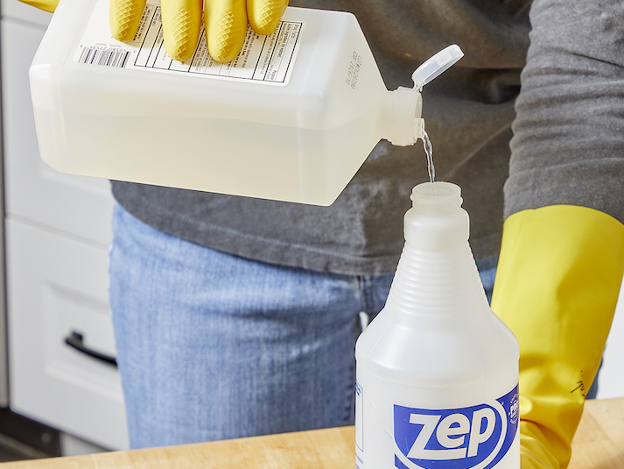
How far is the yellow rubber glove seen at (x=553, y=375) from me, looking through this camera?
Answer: approximately 86.7cm
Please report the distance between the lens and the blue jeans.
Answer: approximately 106.9cm
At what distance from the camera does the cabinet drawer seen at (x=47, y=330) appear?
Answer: approximately 179.7cm
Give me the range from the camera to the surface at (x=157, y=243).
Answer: approximately 107.6cm
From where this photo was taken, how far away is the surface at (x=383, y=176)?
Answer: approximately 102.8cm
